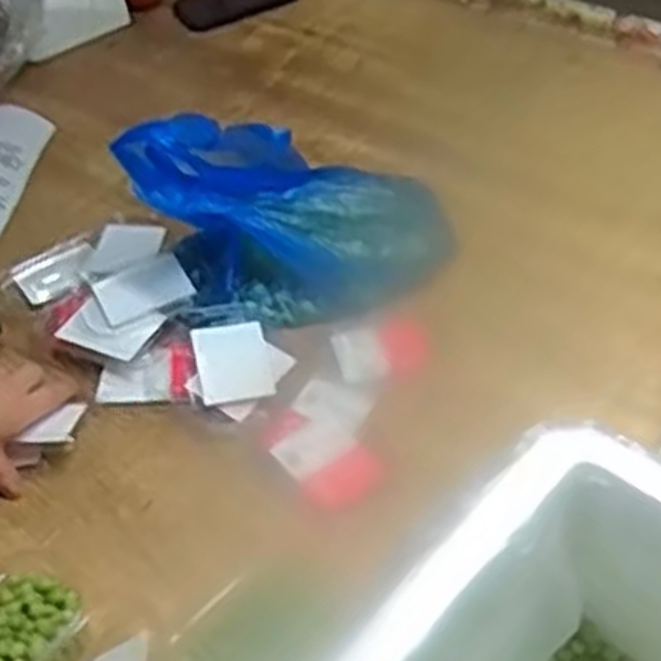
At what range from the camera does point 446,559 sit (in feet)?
1.62

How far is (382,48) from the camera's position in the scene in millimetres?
1277

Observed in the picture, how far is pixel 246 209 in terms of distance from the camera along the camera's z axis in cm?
89.6

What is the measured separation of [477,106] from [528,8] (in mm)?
203

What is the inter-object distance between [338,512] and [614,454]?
0.32 metres

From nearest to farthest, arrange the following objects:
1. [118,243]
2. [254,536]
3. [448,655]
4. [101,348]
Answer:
[448,655], [254,536], [101,348], [118,243]

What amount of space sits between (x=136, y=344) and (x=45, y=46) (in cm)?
53.3

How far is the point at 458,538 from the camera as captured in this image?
0.50 meters

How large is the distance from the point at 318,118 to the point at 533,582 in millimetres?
763

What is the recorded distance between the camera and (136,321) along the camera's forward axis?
2.985 ft

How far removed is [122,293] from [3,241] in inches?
8.37

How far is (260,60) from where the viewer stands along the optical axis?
126.0 cm

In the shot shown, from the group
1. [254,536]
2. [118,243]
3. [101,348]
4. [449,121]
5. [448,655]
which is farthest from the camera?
[449,121]

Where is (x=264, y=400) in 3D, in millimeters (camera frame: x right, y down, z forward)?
(-56, 59, 883)

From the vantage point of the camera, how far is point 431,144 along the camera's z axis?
3.723 ft

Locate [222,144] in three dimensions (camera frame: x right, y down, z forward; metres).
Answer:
(-0.094, -0.161, 0.897)

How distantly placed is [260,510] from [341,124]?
1.700ft

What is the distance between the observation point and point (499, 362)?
896 millimetres

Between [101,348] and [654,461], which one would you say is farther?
[101,348]

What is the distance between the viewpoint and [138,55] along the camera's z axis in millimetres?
1277

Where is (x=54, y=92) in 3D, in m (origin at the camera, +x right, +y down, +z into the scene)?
(-0.328, -0.283, 1.235)

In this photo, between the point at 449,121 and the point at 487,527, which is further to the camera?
the point at 449,121

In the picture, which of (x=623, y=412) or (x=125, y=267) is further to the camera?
(x=125, y=267)
